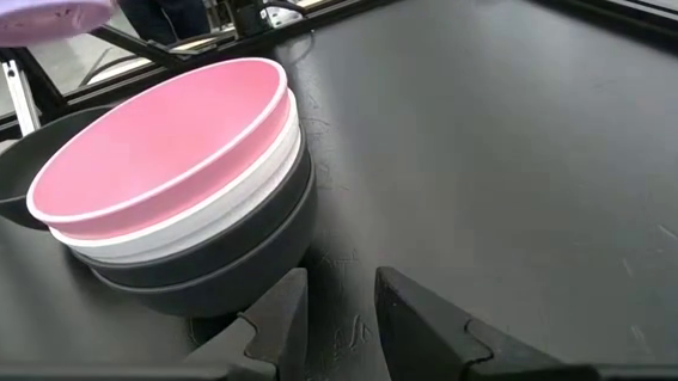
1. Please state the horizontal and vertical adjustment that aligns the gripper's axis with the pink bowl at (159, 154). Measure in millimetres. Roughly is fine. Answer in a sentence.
Getting the TCP in line with the pink bowl at (159, 154) takes 113mm left and 0mm up.
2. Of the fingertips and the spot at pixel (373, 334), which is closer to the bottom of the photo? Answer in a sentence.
The spot at pixel (373, 334) is closer to the bottom edge than the fingertips.
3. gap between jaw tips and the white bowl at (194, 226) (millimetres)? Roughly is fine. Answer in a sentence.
The distance separating the white bowl at (194, 226) from the fingertips is 82mm.
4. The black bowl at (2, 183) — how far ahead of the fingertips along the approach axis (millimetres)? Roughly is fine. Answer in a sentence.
Moving straight along its axis, the tool tip reaches the level of the black bowl at (2, 183) after 257mm.
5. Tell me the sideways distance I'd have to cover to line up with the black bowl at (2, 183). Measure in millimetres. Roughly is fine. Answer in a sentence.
The lateral offset of the black bowl at (2, 183) from the gripper fingertips is 299mm left.
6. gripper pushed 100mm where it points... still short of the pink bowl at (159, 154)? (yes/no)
yes
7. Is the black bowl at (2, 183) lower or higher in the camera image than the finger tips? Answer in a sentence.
The black bowl at (2, 183) is higher in the camera image.
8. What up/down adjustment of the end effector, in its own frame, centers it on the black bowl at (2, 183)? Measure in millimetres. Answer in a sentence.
The up/down move of the end effector in its own frame that lines it up with the black bowl at (2, 183) is 43mm down.
